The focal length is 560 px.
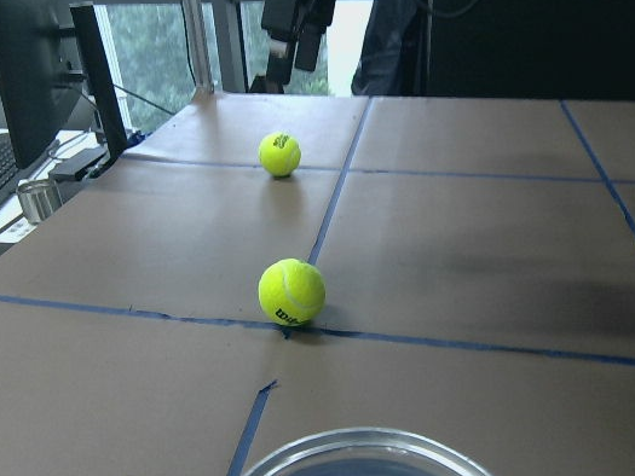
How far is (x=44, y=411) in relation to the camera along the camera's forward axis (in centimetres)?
49.4

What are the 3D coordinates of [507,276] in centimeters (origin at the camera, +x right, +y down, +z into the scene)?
(21.7, 4.4, 64.2)

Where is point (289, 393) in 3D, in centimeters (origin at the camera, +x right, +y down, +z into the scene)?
(-2.5, 13.8, 50.0)

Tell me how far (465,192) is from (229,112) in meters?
0.582

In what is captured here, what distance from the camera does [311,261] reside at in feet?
2.250

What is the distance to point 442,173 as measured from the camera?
2.934 ft

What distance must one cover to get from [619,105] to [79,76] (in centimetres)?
108.3

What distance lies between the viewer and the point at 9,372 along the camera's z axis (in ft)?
1.766

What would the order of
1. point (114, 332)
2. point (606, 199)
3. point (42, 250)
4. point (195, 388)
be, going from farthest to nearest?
point (606, 199) → point (42, 250) → point (114, 332) → point (195, 388)

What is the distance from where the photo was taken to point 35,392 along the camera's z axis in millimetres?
514

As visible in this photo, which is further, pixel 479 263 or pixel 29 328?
pixel 479 263

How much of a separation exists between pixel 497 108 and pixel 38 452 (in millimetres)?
1025

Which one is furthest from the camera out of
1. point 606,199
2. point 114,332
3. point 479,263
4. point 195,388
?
point 606,199

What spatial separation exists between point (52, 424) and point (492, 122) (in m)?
0.909

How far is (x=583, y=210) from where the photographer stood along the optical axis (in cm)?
76.9

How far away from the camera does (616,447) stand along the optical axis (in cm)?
43.4

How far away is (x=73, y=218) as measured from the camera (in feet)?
2.657

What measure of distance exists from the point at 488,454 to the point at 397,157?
1.979 feet

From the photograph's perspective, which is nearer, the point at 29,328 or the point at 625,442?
the point at 625,442

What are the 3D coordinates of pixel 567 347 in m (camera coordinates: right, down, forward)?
(0.239, 0.104, 0.535)

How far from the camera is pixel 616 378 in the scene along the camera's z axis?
0.496m

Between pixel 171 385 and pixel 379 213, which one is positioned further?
pixel 379 213

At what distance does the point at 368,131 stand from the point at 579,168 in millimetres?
380
